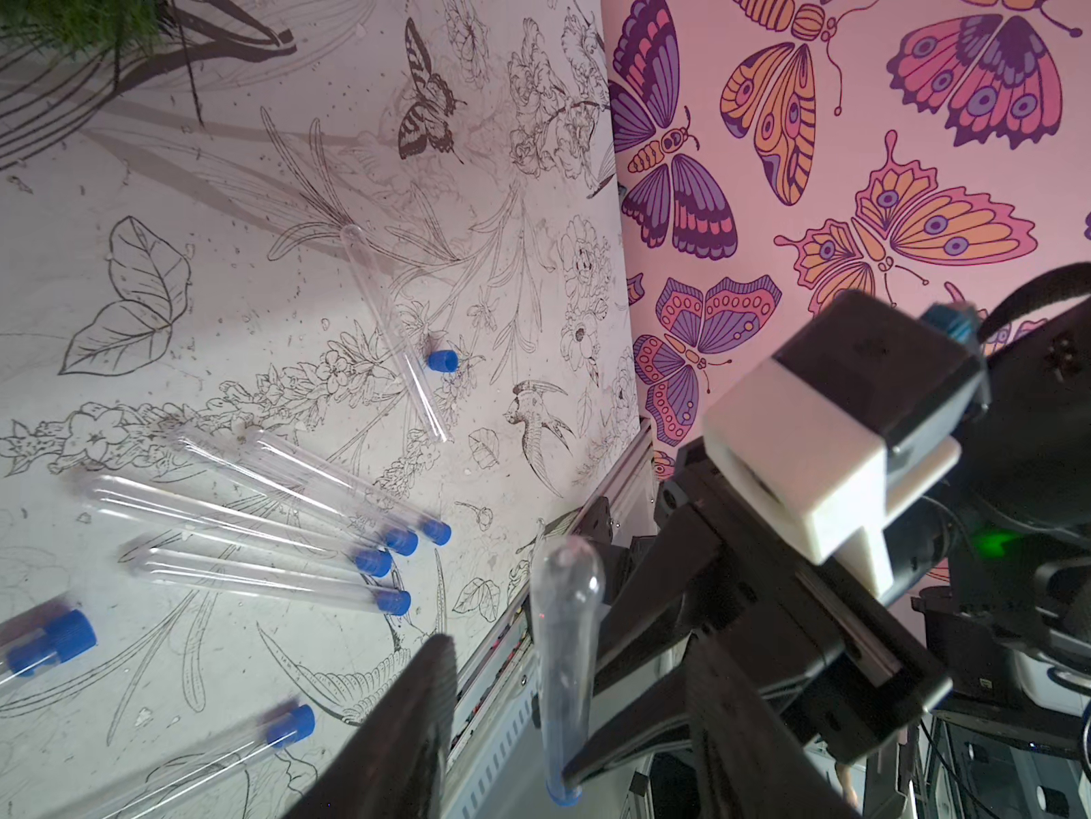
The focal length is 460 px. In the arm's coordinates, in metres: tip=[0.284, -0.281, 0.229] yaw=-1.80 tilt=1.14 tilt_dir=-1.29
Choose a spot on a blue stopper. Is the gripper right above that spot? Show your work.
Blue stopper: at (565, 794)
Where the gripper would land: (126, 525)
Offset right in the image ≈ 0.041 m
Offset up in the image ≈ -0.065 m
Image right, in the arm's axes = (cos(yaw), sin(yaw)) = (cos(-1.80), sin(-1.80)) = (-0.227, -0.974)
Image up, in the arm's axes = (-sin(yaw), cos(yaw)) = (0.974, -0.227)
Move = offset right · image right + offset up · image up = 0.041 · (-0.227, -0.974) + (-0.065) · (0.974, -0.227) = (-0.073, -0.025) m
New position = tip + move = (0.284, -0.281) + (-0.073, -0.025) = (0.211, -0.306) m
Distance to move = √((-0.073)² + (-0.025)²) = 0.077 m
Lined up (within 0.02 m)? 0.077 ≥ 0.02, so no
